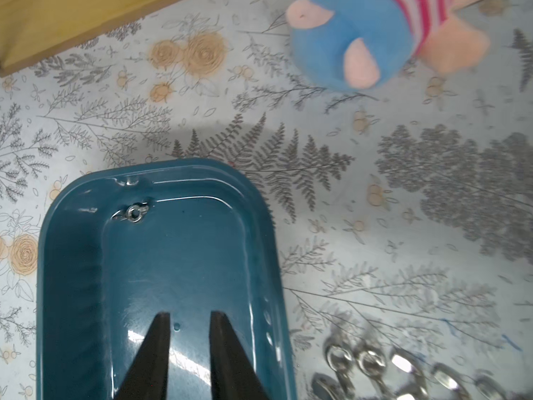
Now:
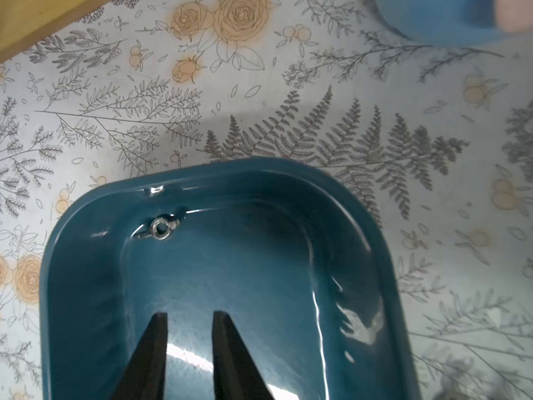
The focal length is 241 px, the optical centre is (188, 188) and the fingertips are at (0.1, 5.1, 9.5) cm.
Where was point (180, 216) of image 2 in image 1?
[150, 203]
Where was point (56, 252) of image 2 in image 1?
[50, 227]
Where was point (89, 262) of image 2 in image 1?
[76, 236]
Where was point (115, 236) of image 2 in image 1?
[98, 218]
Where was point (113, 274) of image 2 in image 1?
[94, 248]
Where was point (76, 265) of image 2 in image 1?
[66, 238]
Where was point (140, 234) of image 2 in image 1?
[117, 216]
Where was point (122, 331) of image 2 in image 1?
[99, 294]
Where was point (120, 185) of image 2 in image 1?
[104, 173]
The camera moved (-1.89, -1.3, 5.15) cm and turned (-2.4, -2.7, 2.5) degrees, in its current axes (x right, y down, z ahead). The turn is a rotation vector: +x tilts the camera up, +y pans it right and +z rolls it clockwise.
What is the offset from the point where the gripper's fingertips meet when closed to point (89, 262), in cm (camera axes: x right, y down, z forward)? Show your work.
In image 1: (76, 236)
Lens distortion: small
Corrected for the turn = (76, 236) rotated by (2.4, 2.7, -2.5) degrees = (92, 229)
Disparity in y = 229 − 262 = -33 px
Pixels from centre = 229 − 188 = 41 px
Depth = (focal length × move down − pixels from centre × move ahead) / disparity = (241 × (-1.3) − 41 × 5.15) / (-33) = (-313.3 − 211.15) / (-33) = -524.45 / (-33) = 15.9 cm
Right of the camera ≈ -6.6 cm
Down from the camera ≈ 4.5 cm
From the fingertips = (right, down, depth) − fingertips = (-6.6, 4.5, 15.9) − (0.1, 5.1, 9.5) = (-6.7, -0.6, 6.4) cm
Would closing now pinch that exact spot? no
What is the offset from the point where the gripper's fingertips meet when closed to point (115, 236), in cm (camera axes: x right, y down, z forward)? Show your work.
In image 1: (98, 218)
Lens distortion: small
Corrected for the turn = (98, 218) rotated by (2.4, 2.7, -2.5) degrees = (112, 211)
Disparity in y = 211 − 236 = -25 px
Pixels from centre = 211 − 188 = 23 px
Depth = (focal length × move down − pixels from centre × move ahead) / disparity = (241 × (-1.3) − 23 × 5.15) / (-25) = (-313.3 − 118.45) / (-25) = -431.75 / (-25) = 17.3 cm
Right of the camera ≈ -5.3 cm
Down from the camera ≈ 3.2 cm
From the fingertips = (right, down, depth) − fingertips = (-5.3, 3.2, 17.3) − (0.1, 5.1, 9.5) = (-5.4, -1.9, 7.8) cm
Would closing now pinch that exact spot? no
